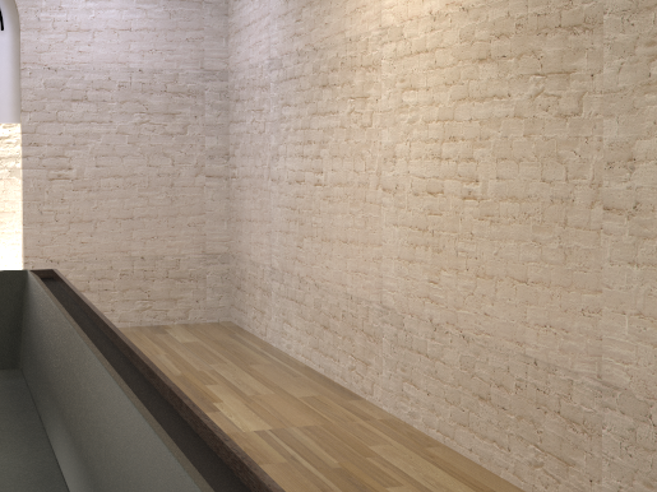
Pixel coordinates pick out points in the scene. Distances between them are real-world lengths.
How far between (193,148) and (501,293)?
18.6ft

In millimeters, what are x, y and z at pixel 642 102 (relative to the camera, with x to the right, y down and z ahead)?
(1269, -580, 4536)

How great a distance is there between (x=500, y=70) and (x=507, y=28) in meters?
0.21

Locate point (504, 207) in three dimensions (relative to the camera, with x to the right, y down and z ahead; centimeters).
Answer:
(89, -20, 568)

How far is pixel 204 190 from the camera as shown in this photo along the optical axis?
1092 centimetres

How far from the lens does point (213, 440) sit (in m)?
2.83

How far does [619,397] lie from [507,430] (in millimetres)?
1060

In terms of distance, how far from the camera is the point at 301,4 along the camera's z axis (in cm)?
868

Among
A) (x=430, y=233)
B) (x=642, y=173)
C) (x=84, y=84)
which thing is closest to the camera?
(x=642, y=173)

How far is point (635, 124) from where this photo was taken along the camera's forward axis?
458 cm

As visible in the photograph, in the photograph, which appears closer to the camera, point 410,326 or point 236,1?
point 410,326

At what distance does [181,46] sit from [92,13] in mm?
886

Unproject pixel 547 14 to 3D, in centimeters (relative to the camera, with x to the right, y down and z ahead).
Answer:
(102, -108, 520)

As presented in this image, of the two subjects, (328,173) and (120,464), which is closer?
(120,464)

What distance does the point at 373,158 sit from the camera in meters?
7.36

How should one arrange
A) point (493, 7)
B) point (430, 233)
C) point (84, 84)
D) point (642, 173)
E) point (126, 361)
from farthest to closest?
point (84, 84) → point (430, 233) → point (493, 7) → point (642, 173) → point (126, 361)

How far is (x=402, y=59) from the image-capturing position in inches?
269

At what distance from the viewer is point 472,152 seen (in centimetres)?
599

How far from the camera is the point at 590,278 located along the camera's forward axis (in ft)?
16.3

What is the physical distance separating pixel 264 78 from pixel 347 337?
2.83 meters

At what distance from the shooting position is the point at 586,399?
503 cm

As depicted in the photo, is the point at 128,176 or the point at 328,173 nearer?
the point at 328,173

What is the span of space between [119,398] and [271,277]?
648 centimetres
